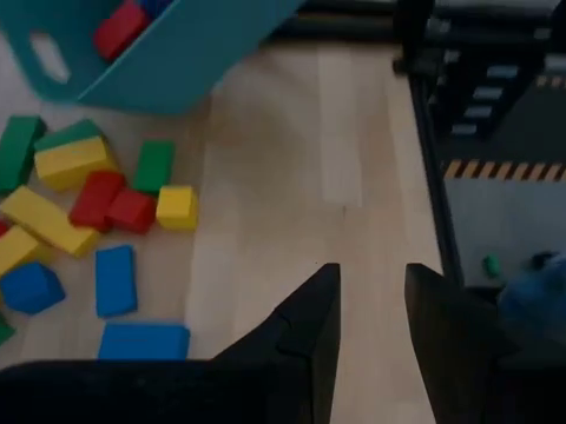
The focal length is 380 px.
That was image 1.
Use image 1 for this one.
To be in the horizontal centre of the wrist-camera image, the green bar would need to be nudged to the right.
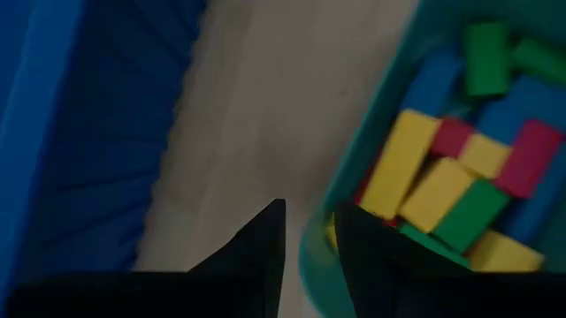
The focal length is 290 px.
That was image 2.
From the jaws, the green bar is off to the right as seen in the photo.
